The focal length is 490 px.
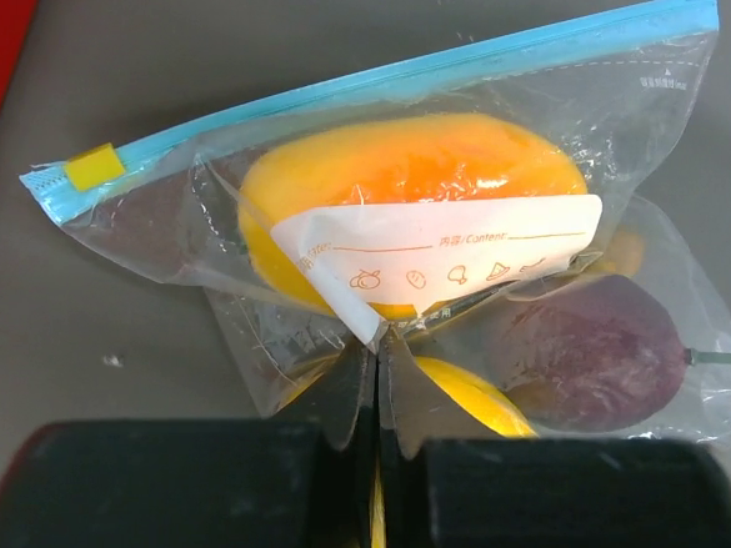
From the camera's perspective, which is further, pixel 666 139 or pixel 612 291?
pixel 666 139

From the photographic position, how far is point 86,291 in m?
0.174

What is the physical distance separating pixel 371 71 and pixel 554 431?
14.0 cm

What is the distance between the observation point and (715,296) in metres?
0.215

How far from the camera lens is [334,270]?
12.7 centimetres

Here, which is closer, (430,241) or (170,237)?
(430,241)

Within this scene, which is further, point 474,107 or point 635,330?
point 474,107

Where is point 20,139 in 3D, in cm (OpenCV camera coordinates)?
(-11.8, -4.6, 16.8)

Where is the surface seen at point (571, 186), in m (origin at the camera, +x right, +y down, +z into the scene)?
(0.062, -0.026, 0.145)

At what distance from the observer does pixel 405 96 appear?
0.579ft

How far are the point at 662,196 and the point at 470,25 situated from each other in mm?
111

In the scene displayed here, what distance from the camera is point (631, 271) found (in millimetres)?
196

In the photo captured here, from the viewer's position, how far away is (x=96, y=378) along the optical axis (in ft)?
0.578

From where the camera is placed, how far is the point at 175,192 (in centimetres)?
16.1

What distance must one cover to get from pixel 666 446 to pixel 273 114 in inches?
6.20

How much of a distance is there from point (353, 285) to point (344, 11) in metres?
0.115

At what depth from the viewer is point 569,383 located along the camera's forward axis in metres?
0.157

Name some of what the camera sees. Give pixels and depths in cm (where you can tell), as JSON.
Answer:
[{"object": "orange mango", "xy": [406, 175], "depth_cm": 13.1}, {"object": "yellow lemon", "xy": [469, 400]}, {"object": "yellow slider", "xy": [95, 166], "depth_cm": 14.8}, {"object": "white label", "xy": [444, 256], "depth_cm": 13.5}]
